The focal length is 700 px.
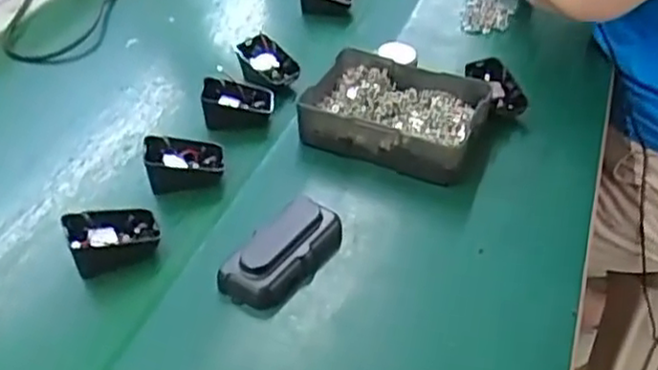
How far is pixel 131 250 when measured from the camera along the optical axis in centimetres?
56.2

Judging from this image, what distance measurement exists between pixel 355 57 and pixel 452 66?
17.8 centimetres

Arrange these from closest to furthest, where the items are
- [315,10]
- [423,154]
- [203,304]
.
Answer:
[203,304] → [423,154] → [315,10]

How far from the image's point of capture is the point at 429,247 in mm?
574

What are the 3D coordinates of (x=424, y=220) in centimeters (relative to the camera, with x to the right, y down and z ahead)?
(8.2, 3.0, 59.4)

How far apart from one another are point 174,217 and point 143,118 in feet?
0.572

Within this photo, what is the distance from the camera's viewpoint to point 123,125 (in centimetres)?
72.9

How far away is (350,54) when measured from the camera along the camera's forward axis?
715mm

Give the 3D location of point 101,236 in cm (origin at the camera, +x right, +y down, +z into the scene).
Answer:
(-18.0, 4.1, 57.2)

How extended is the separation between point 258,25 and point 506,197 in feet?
1.516

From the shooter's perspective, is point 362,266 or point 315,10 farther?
point 315,10

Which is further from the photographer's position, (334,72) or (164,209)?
(334,72)

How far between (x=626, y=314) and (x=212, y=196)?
68.4cm

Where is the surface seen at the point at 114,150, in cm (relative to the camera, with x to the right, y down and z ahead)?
(-20.7, -3.3, 69.7)

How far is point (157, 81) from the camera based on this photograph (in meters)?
0.802

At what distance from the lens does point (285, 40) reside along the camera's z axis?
3.056 ft

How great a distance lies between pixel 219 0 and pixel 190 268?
1.739ft

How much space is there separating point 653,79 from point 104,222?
609 millimetres

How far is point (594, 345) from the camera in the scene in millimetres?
1101

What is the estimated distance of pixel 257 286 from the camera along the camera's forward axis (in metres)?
0.517

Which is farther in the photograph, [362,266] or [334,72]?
[334,72]

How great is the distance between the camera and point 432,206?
0.609 meters

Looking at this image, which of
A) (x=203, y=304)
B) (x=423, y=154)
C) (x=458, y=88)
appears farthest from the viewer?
(x=458, y=88)
